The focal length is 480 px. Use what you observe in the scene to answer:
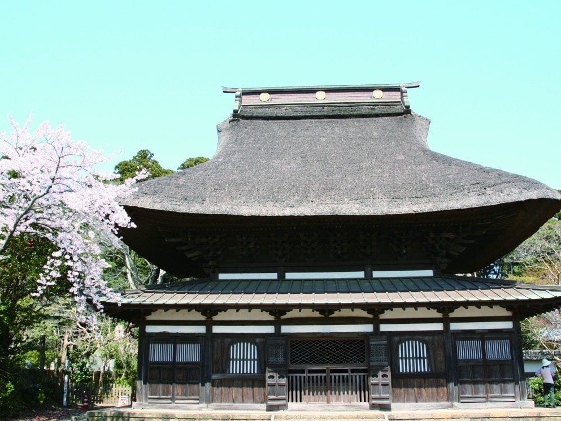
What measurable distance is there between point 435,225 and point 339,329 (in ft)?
9.86

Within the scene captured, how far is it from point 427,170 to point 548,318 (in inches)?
518

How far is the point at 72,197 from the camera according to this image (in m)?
9.23

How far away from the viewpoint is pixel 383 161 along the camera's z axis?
1189 centimetres

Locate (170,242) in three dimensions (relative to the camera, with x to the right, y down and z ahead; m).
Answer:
(-2.55, 0.73, 11.26)

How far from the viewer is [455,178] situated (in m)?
10.4

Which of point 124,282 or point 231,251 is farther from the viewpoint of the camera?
point 124,282

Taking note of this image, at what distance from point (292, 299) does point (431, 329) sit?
3.09 metres

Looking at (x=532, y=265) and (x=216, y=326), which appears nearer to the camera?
(x=216, y=326)

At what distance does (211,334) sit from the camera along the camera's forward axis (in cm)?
1036

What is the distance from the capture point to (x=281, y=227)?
10.4 meters

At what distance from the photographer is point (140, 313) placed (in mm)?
10300

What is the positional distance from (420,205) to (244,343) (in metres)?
4.67

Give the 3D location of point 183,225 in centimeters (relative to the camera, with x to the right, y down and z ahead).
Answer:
(-207, 31, 1038)

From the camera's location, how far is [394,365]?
10.1 m

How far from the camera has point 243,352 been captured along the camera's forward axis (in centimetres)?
1031

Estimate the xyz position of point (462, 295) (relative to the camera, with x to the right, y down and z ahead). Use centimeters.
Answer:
(359, 167, 958)

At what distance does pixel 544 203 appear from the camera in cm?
948

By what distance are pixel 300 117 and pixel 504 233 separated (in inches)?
286

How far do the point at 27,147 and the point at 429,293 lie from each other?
8.26m

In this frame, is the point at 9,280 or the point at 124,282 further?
the point at 124,282

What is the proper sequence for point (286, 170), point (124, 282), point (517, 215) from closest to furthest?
point (517, 215)
point (286, 170)
point (124, 282)

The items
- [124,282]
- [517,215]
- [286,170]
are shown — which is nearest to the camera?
[517,215]
